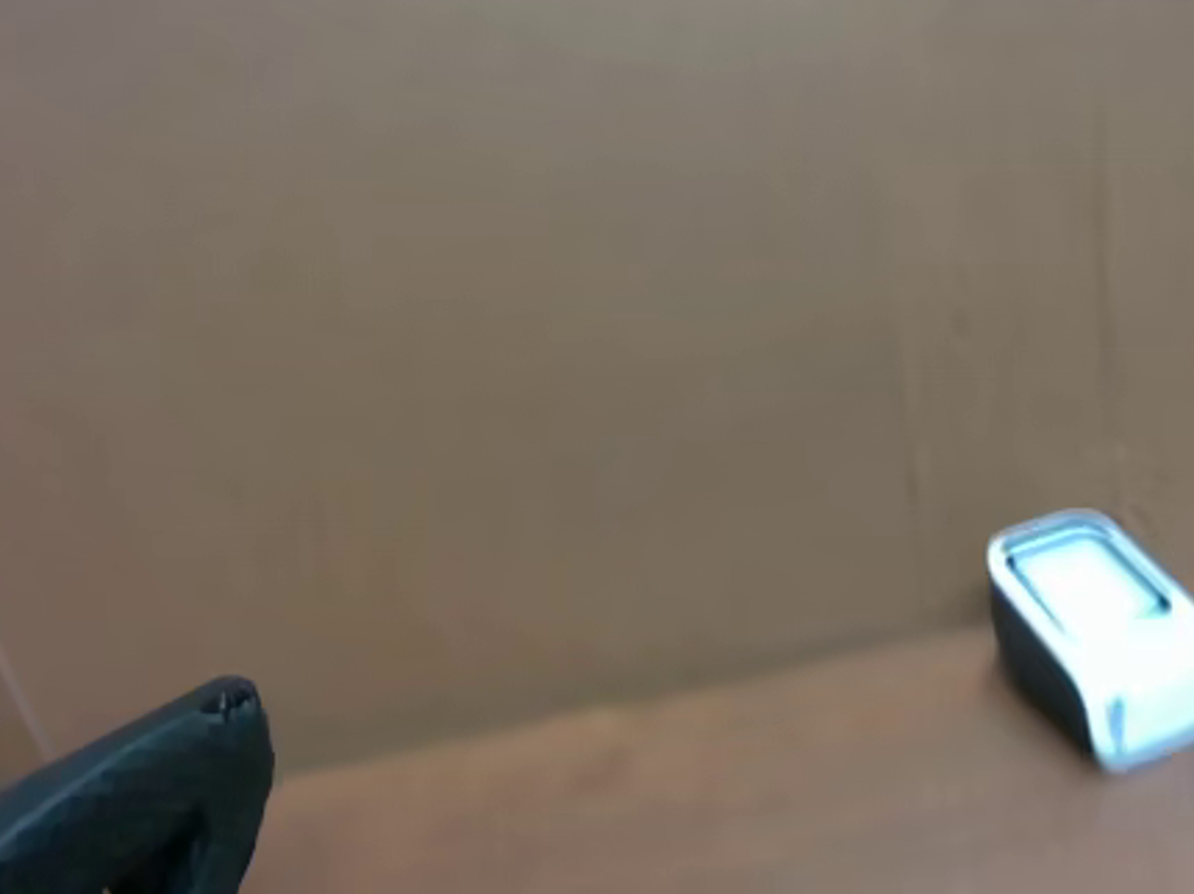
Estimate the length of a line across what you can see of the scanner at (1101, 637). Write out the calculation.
Physical size ≈ 11.1 cm
Edges: (1035, 707), (1164, 573)
Apparent size = √((1164 − 1035)² + (707 − 573)²) = 186 px
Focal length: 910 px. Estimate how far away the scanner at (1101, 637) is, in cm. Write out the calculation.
Distance = focal length × physical size ÷ apparent size = 910 × 11.1 ÷ 186 = 54.3 cm
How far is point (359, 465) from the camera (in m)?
0.609
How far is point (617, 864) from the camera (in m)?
0.503
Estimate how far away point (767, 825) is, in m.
0.509
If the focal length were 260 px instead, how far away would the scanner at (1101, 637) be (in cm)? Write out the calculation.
Distance = focal length × physical size ÷ apparent size = 260 × 11.1 ÷ 186 = 15.5 cm
